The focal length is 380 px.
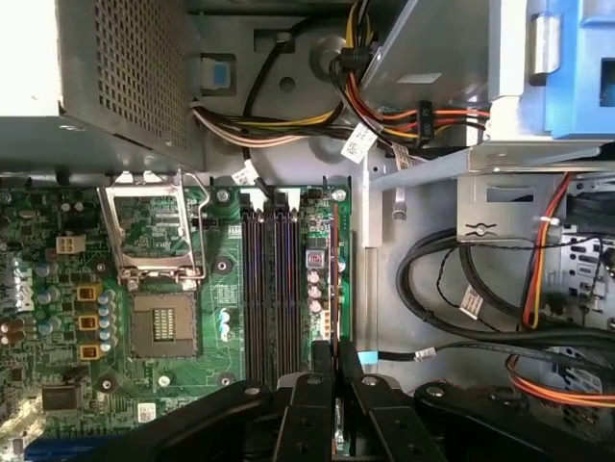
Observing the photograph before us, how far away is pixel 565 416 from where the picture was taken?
0.833 ft

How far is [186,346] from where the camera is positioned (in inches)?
9.32

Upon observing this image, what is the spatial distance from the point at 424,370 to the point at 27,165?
268 mm

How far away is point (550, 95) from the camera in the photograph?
92 mm

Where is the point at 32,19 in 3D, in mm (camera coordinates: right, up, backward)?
(-65, 51, -89)

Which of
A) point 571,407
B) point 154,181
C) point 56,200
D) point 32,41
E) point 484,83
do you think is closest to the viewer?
point 32,41

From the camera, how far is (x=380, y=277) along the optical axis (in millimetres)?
257

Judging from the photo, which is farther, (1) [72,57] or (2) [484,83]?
(2) [484,83]

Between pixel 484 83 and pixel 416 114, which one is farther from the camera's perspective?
pixel 416 114

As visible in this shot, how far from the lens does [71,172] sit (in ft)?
0.75

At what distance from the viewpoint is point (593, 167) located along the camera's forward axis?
5.88 inches

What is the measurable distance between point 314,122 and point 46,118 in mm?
162

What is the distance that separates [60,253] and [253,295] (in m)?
0.12

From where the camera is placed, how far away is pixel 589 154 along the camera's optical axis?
10.7 cm

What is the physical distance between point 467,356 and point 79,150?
0.26m

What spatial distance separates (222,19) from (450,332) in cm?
24.6

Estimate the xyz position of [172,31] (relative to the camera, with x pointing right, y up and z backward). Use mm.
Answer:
(-65, 98, -181)

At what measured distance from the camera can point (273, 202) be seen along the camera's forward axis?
224mm

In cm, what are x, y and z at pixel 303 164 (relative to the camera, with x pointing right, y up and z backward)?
(-0.3, 4.6, -24.5)

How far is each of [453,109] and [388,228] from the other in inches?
3.27

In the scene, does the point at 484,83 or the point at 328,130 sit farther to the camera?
the point at 328,130

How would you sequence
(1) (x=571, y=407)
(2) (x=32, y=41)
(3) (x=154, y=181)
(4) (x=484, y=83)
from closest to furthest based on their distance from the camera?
(2) (x=32, y=41), (4) (x=484, y=83), (3) (x=154, y=181), (1) (x=571, y=407)

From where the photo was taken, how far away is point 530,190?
19.9 cm
